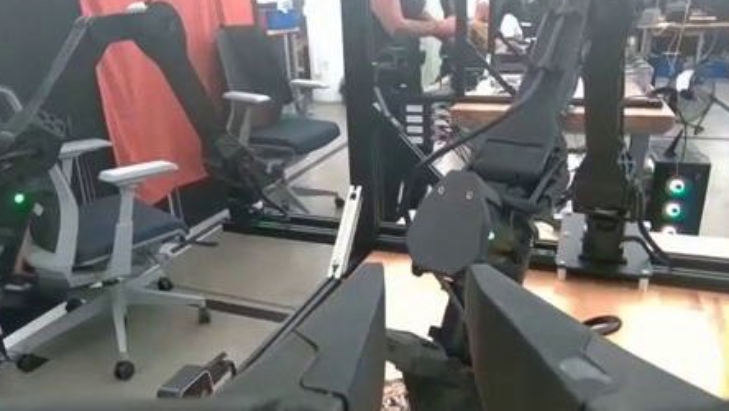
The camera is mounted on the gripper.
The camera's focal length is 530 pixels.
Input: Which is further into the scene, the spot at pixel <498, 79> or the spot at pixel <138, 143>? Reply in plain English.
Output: The spot at pixel <138, 143> is further away.
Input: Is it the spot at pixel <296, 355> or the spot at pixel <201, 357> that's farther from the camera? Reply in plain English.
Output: The spot at pixel <201, 357>, it's more distant.
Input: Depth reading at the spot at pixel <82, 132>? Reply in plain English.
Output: 2.29 m or so.
